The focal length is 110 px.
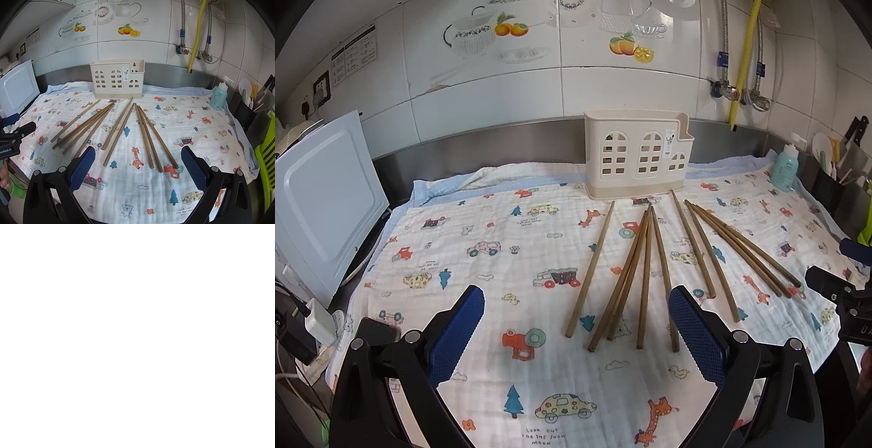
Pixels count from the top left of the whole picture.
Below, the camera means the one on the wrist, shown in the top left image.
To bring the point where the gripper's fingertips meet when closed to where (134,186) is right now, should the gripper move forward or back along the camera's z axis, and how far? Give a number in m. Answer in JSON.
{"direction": "forward", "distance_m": 0.042}

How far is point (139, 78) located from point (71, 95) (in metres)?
0.32

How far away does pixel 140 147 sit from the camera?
24.3 cm

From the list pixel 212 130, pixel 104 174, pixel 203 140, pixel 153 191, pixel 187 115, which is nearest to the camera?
pixel 153 191

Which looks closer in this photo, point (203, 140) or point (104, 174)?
point (104, 174)

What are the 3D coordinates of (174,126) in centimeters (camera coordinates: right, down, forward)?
(11.2, 2.6, 29.9)

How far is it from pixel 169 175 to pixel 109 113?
247 millimetres

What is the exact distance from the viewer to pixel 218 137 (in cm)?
26.2

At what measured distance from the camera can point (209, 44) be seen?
0.32 meters

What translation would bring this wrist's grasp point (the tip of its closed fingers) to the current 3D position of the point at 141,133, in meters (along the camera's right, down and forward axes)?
(0.009, 0.005, 0.148)

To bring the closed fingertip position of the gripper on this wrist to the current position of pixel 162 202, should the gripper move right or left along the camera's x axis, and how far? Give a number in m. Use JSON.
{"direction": "right", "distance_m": 0.045}

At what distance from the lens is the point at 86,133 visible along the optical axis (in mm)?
266

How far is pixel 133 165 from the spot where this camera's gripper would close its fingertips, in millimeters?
101

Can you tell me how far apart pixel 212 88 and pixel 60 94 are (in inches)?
33.02

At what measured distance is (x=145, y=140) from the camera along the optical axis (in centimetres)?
25.6

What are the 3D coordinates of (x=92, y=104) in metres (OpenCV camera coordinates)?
(-0.169, -0.045, 0.367)

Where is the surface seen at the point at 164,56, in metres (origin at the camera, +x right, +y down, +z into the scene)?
(0.128, -0.285, 0.431)

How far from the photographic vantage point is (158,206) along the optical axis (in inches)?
5.41

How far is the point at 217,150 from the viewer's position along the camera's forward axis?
0.736 ft

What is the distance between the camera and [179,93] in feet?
1.50

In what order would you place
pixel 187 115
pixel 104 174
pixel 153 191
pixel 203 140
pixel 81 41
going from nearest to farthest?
pixel 153 191 < pixel 104 174 < pixel 203 140 < pixel 187 115 < pixel 81 41

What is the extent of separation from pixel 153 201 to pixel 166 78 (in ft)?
1.60

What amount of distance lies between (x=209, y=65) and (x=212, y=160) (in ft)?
1.63

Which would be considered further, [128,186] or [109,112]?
[109,112]

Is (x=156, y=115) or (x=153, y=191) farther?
(x=156, y=115)

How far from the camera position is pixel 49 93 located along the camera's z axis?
0.45m

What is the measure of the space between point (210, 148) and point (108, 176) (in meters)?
0.27
